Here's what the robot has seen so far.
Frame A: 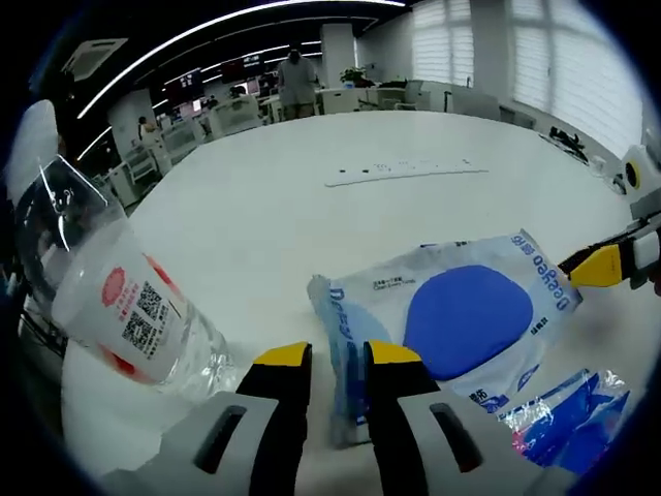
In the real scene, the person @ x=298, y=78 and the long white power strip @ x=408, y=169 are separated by 245 centimeters, point to point.
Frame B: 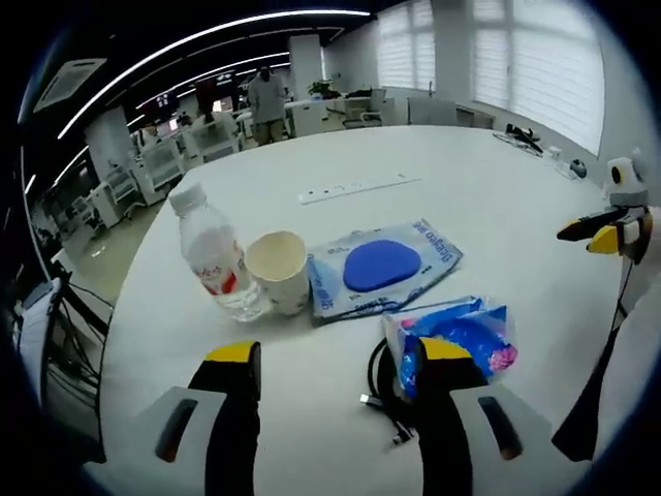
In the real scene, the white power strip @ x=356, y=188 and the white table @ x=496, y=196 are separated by 36 centimeters, point to point.
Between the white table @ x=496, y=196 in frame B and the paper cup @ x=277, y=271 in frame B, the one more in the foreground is the paper cup.
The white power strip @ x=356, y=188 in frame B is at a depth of 48 centimeters.
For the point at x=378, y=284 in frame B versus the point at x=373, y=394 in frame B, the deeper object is the point at x=378, y=284 in frame B.
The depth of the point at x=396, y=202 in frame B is 42 centimeters.
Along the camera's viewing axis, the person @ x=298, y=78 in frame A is 190 centimeters out.
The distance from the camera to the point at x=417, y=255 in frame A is 16 centimeters.
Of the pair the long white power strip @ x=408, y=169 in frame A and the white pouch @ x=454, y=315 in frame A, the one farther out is the long white power strip.
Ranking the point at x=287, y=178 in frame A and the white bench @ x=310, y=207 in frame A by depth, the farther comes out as the point at x=287, y=178 in frame A.
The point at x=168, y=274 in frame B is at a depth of 32 centimeters.
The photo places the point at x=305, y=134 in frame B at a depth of 287 centimeters.
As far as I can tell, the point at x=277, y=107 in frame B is 224 centimeters from the camera.
